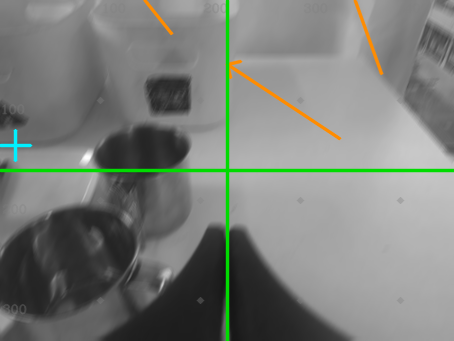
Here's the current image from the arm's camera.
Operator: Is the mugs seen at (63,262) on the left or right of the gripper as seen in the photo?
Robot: left
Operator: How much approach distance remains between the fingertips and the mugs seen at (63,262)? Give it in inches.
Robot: 5.6 inches
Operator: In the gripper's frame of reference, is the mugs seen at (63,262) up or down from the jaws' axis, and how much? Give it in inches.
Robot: down by 4.4 inches
